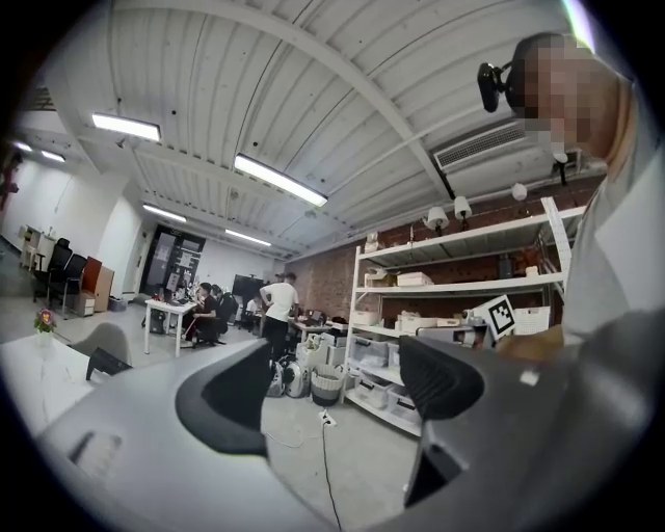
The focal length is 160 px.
Could you work out the distance between the surface at (373, 171) and the surface at (241, 257)?
Answer: It's about 5.21 meters.
So how far away from us is the surface at (241, 257) in this picture?
Answer: Around 5.14 meters.
How far away from the viewer does the surface at (394, 334) sit?
Answer: It's roughly 1.42 meters from the lens.
depth of the surface at (418, 184)
Answer: It's roughly 1.94 meters from the lens.
quick q: the surface at (373, 171) under 4 meters from the cam?
Answer: yes
When you look at this photo, can you tell me which of the two, the surface at (257, 148) or the surface at (395, 197), is positioned farther away from the camera that took it?
Answer: The surface at (395, 197), I'd say.
Determine whether the surface at (281, 403) is located at a distance greater than 3 meters from the camera.
Answer: no
How far does the surface at (418, 184) sit from the surface at (257, 148)?
Answer: Around 2.24 meters.
